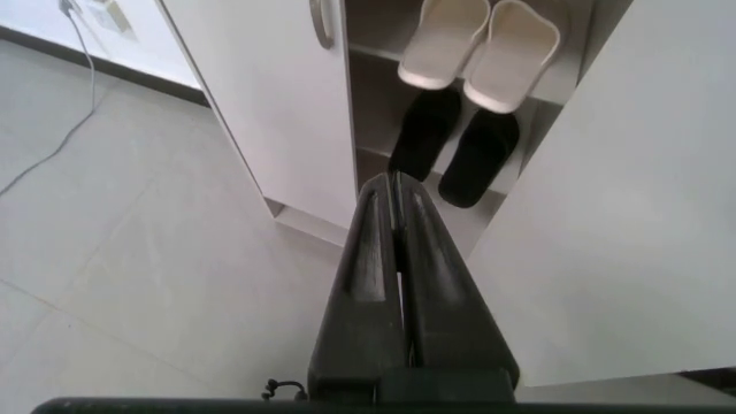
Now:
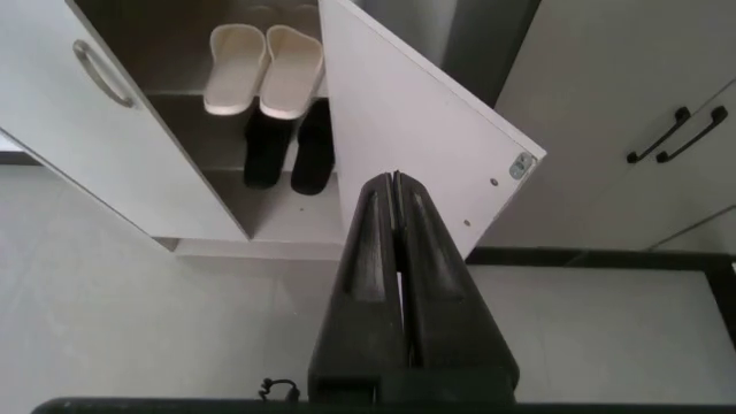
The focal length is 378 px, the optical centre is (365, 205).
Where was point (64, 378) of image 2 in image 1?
[143, 307]
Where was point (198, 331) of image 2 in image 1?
[275, 307]
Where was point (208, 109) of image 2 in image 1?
[402, 76]
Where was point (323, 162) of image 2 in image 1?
[479, 174]
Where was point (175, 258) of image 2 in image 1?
[274, 224]
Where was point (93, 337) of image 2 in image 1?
[178, 276]
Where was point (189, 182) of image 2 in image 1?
[337, 152]
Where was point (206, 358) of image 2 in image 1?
[275, 337]
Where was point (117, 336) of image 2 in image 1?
[199, 283]
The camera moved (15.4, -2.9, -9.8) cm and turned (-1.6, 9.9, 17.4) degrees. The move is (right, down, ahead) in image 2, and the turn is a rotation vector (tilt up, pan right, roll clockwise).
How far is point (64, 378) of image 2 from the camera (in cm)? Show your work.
In image 1: (143, 307)
Lens distortion: small
Corrected for the turn = (143, 307) rotated by (1.6, -9.9, -17.4) degrees = (95, 386)
Disparity in x = 95 - 64 = 31 px
Pixels from centre = 95 - 365 = -270 px
Depth = (focal length * move right - pixels from centre * move ahead) / disparity = (378 * 15.4 - (-270) * (-9.8)) / 31 = (5821.2 - 2646) / 31 = 3175.2 / 31 = 102.4 cm
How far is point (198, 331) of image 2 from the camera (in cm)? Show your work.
In image 1: (275, 307)
Lens distortion: small
Corrected for the turn = (275, 307) rotated by (1.6, -9.9, -17.4) degrees = (240, 334)
Disparity in x = 240 - 198 = 42 px
Pixels from centre = 240 - 365 = -125 px
Depth = (focal length * move right - pixels from centre * move ahead) / disparity = (378 * 15.4 - (-125) * (-9.8)) / 42 = (5821.2 - 1225) / 42 = 4596.2 / 42 = 109.4 cm
